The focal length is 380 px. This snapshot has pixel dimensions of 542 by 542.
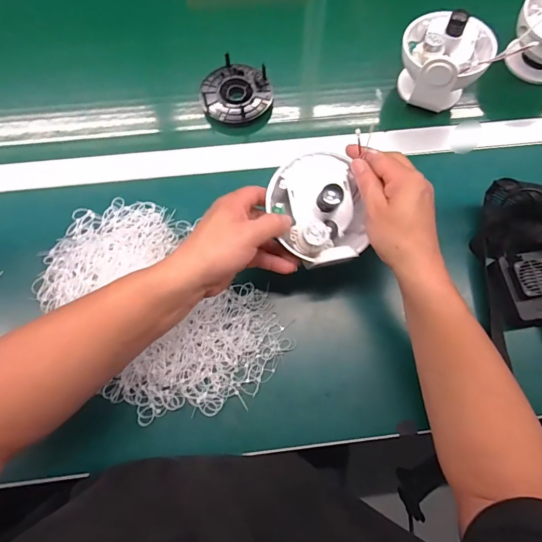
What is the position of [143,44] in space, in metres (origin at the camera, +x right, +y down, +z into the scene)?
(-0.332, -0.597, 0.993)

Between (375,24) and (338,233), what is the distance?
662 millimetres

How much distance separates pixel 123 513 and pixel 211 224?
0.233 m

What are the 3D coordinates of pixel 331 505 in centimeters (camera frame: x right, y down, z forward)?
(5.0, 19.2, 31.6)

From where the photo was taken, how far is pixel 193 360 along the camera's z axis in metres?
0.422

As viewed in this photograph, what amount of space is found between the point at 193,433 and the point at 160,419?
0.039 metres

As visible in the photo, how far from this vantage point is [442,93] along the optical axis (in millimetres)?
485

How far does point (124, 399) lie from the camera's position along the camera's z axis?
16.77 inches

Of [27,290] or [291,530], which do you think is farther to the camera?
[27,290]

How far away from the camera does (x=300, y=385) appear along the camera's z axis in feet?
1.405

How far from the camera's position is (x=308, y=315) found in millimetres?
449

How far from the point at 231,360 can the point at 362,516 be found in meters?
0.194

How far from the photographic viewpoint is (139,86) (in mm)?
1083

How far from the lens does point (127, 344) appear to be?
0.340 meters

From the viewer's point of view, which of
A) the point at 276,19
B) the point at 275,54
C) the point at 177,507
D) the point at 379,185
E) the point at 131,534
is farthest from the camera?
the point at 275,54

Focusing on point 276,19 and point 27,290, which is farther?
point 276,19

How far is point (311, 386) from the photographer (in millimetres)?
427

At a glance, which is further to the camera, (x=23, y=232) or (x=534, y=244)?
(x=23, y=232)

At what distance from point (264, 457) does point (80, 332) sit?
0.223 meters

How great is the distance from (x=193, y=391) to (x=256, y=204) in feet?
0.699

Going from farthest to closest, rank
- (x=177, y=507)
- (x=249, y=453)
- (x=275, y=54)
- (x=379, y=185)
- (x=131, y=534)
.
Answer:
1. (x=275, y=54)
2. (x=249, y=453)
3. (x=379, y=185)
4. (x=177, y=507)
5. (x=131, y=534)

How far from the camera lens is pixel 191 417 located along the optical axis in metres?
0.420

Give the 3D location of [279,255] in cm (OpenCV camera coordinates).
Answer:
(1.0, -1.6, 40.1)
